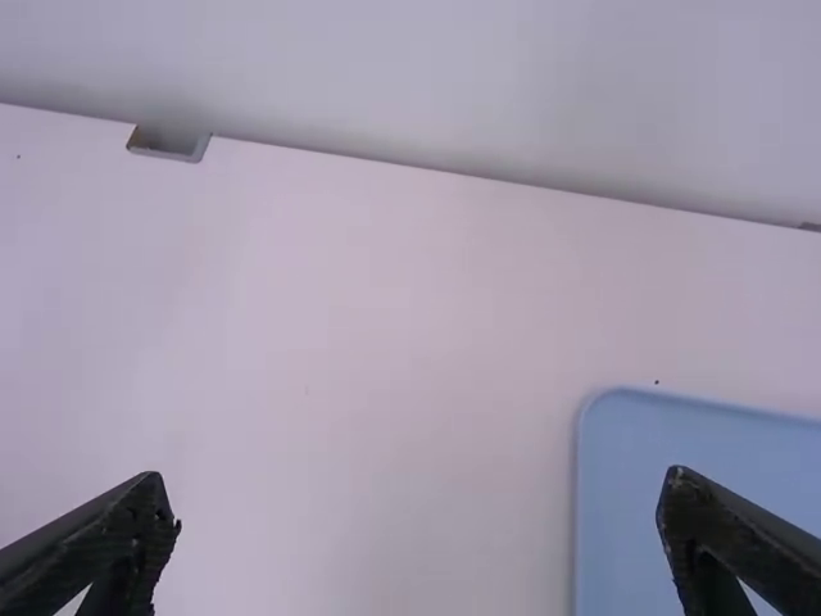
The TCP must translate sideways to align with the blue tray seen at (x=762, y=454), by 24.1cm right.
Measured from the camera, the blue tray is 34.5cm away.
